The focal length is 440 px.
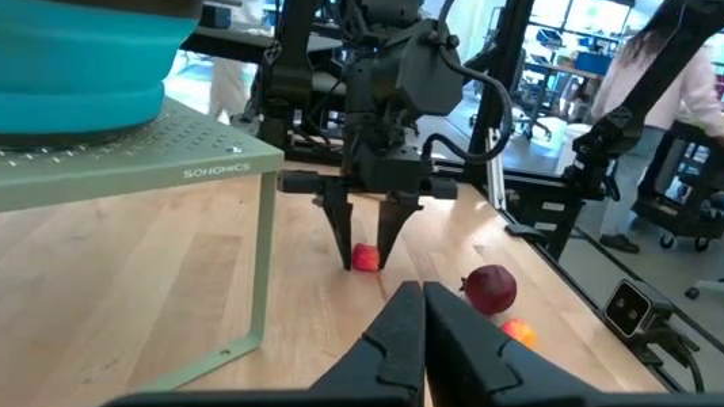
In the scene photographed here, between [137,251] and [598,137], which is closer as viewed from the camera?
[137,251]

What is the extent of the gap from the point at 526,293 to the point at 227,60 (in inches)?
39.61

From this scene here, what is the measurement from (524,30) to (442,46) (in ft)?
1.450

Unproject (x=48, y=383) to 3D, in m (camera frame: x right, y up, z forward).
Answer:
(-0.193, -0.111, 0.270)

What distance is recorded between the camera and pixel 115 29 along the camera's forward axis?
187 mm

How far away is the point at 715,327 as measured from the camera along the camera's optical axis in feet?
7.456

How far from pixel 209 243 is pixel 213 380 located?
0.616ft

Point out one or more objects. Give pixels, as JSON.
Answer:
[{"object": "person", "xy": [692, 102]}]

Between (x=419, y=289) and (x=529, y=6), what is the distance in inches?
29.13

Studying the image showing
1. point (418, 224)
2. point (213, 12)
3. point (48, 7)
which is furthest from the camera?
point (213, 12)

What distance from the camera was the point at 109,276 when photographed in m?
0.379

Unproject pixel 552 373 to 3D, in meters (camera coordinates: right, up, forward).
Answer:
(0.027, -0.024, 0.061)

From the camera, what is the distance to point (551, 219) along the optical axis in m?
0.854

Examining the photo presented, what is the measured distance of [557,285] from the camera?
19.70 inches

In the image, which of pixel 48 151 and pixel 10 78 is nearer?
pixel 10 78

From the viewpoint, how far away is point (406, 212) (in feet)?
1.490

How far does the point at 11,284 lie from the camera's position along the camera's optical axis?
34.7 cm

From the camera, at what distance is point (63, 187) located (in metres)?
0.189
